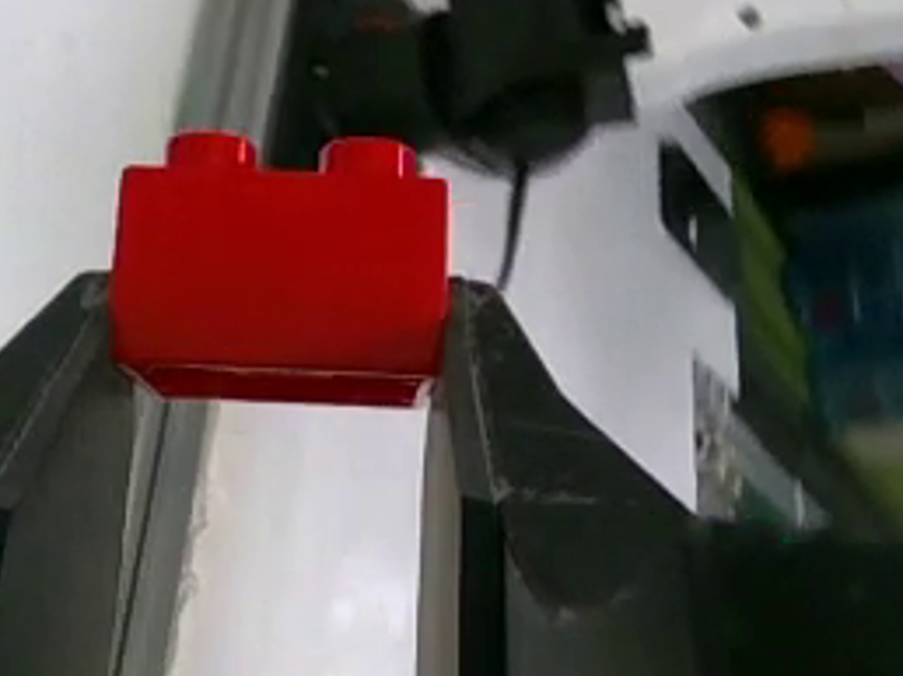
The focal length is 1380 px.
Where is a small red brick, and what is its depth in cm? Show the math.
Position in the image: (274, 274)
Edges: (114, 265), (446, 273)
Size in pixels = sqrt((446 - 114)^2 + (273 - 265)^2) = 332 px
Physical size: about 3.1 cm
Depth = focal length * physical size / size in pixels = 1380 * 3.1 / 332 = 12.9 cm
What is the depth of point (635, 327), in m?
0.884
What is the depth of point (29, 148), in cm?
46.1
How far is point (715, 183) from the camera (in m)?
1.096
